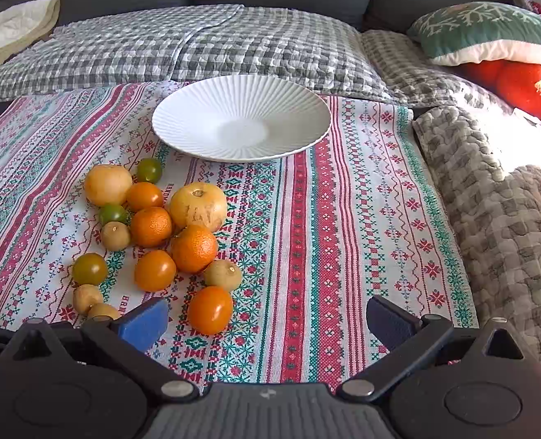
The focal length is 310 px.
**Question:** Please tell me the depth of the surface at column 233, row 321 as seen from the camera. Use m.
**Answer:** 0.215

**Question:** what is distance of the surface at column 365, row 352 to the camera
Use m.
**Answer:** 0.202

**Question:** The surface at column 210, row 168 closer than the surface at column 63, row 340? Answer yes or no.
**Answer:** No

**Question:** Looking at this photo, is the surface at column 104, row 353 or the surface at column 63, row 189 farther from where the picture was taken?
**Answer:** surface at column 63, row 189

